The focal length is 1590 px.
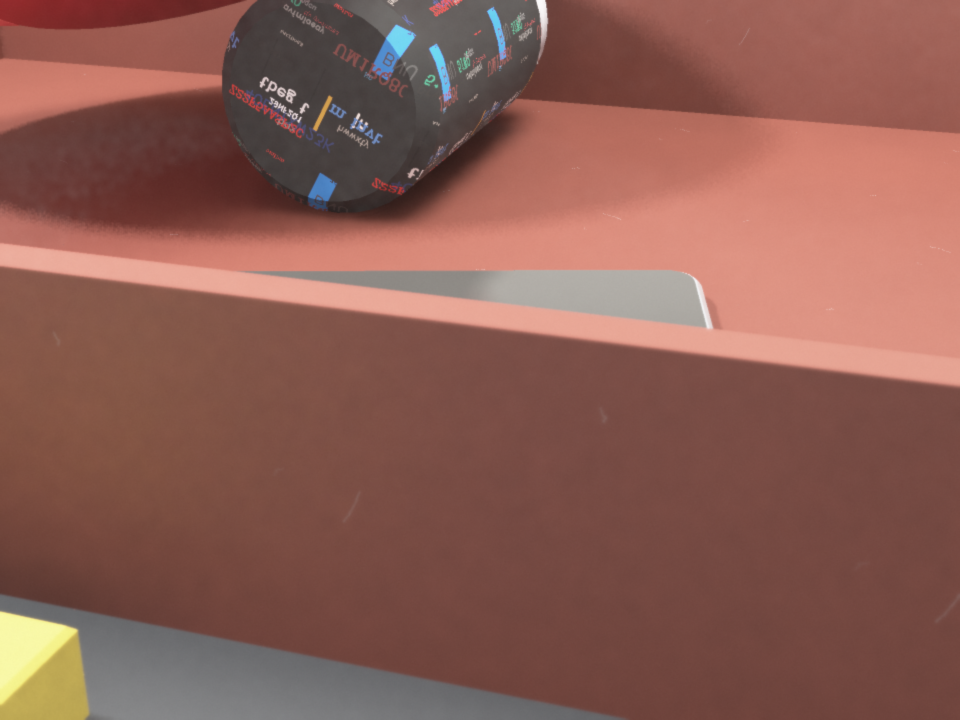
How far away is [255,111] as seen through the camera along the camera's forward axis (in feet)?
1.733

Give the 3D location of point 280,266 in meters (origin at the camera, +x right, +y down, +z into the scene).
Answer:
(-0.062, -0.029, 0.495)

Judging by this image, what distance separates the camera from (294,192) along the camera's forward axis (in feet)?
1.760

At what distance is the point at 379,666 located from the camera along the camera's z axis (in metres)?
0.306

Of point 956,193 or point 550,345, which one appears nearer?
point 550,345

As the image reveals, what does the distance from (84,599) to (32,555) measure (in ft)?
0.046

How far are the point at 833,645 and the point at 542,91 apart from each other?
0.426 metres

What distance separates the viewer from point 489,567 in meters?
0.288

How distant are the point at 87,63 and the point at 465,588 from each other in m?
0.507

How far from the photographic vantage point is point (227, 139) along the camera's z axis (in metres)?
0.621

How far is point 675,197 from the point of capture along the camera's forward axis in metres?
0.550

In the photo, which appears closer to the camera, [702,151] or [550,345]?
[550,345]

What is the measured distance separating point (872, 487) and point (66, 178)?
15.59 inches

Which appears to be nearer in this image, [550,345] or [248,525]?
[550,345]

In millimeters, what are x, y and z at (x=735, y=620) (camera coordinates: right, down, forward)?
(44, 45, 275)

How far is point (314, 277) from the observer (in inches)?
18.26

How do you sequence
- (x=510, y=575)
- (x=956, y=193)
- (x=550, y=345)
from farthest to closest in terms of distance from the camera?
(x=956, y=193)
(x=510, y=575)
(x=550, y=345)

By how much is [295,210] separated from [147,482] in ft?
0.812

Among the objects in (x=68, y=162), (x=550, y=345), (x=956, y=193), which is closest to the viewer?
(x=550, y=345)

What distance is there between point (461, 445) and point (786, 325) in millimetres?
192

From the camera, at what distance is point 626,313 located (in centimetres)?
43.6

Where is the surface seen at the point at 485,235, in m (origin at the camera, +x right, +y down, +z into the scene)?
(0.002, -0.041, 0.518)

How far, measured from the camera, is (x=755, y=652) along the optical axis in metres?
0.277
